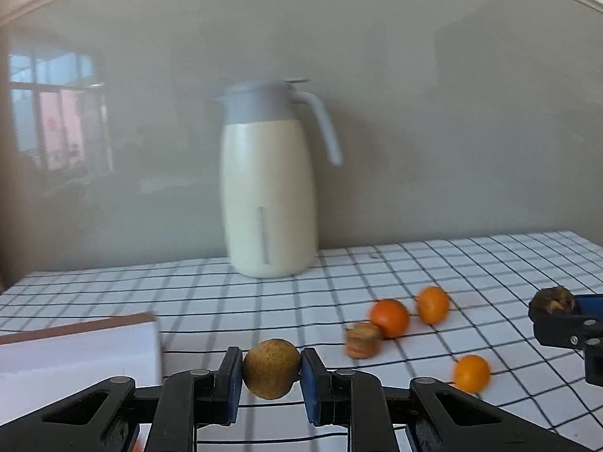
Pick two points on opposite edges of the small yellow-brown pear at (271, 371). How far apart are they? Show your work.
Physical size ≈ 2.5 cm
Endpoints: (271, 339), (271, 399)
Size in the image = 399 - 339 = 60 px
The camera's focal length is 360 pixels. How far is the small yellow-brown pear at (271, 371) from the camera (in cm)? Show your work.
Distance = focal length × physical size / size in the image = 360 × 2.5 / 60 = 15.0 cm
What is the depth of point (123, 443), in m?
0.08
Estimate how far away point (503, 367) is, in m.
0.28
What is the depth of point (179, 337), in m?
0.39
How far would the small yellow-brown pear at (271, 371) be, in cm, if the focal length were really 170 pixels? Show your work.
Distance = focal length × physical size / size in the image = 170 × 2.5 / 60 = 7.1 cm
